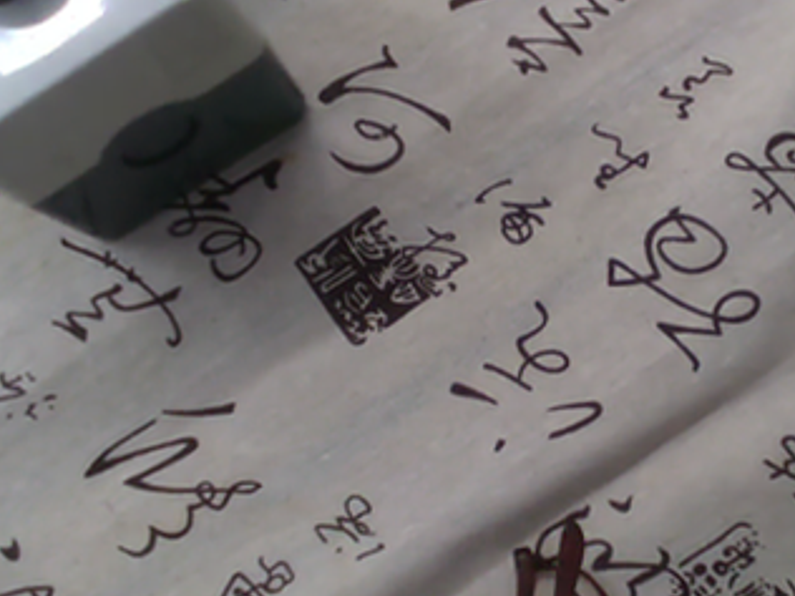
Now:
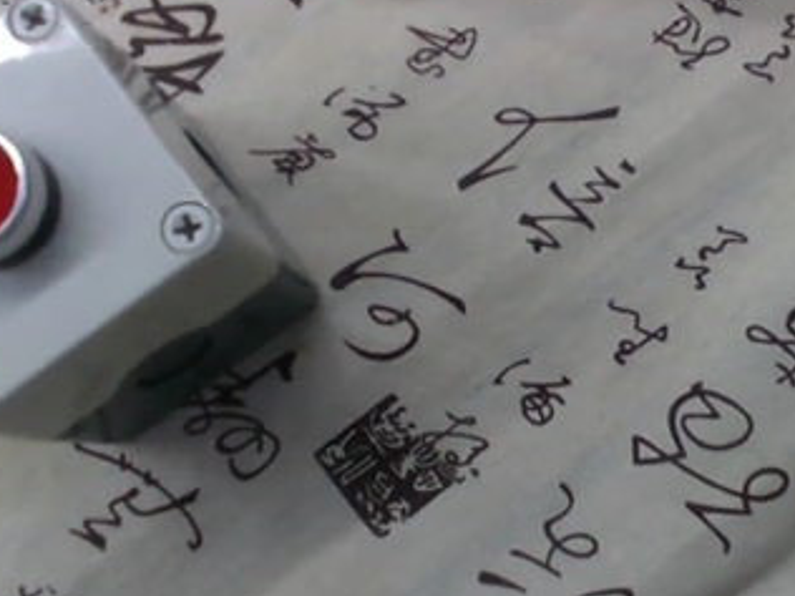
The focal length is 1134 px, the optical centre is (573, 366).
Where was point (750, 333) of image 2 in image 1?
[730, 160]
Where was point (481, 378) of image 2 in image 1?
[463, 196]
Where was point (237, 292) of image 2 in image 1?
[223, 66]
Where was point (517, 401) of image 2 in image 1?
[497, 219]
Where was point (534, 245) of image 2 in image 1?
[521, 67]
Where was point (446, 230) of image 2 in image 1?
[435, 48]
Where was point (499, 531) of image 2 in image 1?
[473, 345]
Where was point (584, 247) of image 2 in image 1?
[571, 72]
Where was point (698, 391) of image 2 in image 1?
[675, 215]
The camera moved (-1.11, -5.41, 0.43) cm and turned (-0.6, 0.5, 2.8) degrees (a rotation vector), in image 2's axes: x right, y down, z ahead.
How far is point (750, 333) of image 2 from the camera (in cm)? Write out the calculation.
Match in image 1: (730, 160)
Lens distortion: small
With the camera's turn undone = (730, 160) rotated by (0.6, -0.5, -2.8) degrees = (710, 141)
Disparity in y = 141 - 333 = -192 px
Pixels from centre = 141 - 366 = -225 px
Depth = (focal length · move down - pixels from centre · move ahead) / disparity = (1134 · (-5.41) - (-225) · 0.43) / (-192) = (-6134.94 - (-96.75)) / (-192) = -6038.19 / (-192) = 31.4 cm
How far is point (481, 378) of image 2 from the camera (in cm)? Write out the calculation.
Match in image 1: (463, 196)
Lens distortion: small
With the camera's turn undone = (463, 196) rotated by (0.6, -0.5, -2.8) degrees = (444, 190)
Disparity in y = 190 - 378 = -188 px
Pixels from centre = 190 - 366 = -176 px
Depth = (focal length · move down - pixels from centre · move ahead) / disparity = (1134 · (-5.41) - (-176) · 0.43) / (-188) = (-6134.94 - (-75.68)) / (-188) = -6059.26 / (-188) = 32.2 cm
